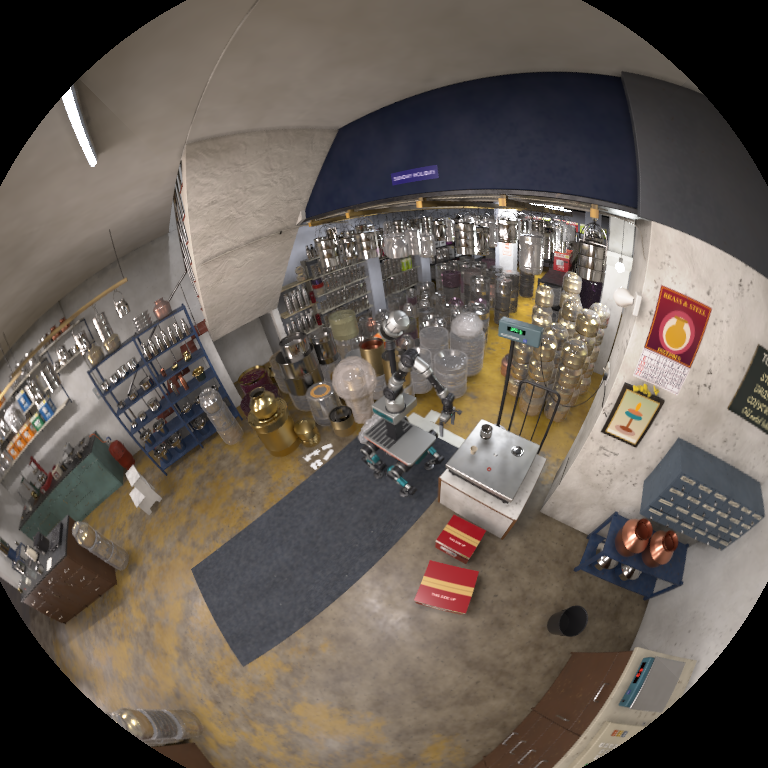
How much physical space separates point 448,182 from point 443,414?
1.415 meters

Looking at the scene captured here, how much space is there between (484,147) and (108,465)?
575.3cm

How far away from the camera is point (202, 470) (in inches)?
108.16

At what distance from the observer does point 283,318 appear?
3.755 m

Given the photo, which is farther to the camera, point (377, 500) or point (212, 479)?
point (212, 479)

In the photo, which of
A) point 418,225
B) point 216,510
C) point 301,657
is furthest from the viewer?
point 418,225

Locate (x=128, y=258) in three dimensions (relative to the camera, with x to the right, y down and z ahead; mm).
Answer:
(-3834, -1883, 2208)

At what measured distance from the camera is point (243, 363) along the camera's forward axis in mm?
4426

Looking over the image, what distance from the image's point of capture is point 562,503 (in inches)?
63.46

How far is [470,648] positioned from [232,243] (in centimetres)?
371.6

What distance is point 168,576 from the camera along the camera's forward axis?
153.1 cm

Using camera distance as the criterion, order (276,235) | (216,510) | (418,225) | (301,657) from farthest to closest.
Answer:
(418,225) → (216,510) → (276,235) → (301,657)

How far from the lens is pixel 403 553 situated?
1824 mm

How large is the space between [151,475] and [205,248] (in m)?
3.463

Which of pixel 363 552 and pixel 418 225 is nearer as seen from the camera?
pixel 363 552

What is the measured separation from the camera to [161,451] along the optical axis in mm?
2758

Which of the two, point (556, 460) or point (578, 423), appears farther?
point (578, 423)

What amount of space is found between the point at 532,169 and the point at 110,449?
5843mm

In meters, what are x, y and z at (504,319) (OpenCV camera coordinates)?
(0.792, -0.424, 1.551)

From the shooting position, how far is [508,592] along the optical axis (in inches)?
54.16

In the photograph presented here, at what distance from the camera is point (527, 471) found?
5.341 feet

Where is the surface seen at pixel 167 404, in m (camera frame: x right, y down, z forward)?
(-2.853, 0.270, 2.592)

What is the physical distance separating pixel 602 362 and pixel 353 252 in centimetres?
383.7
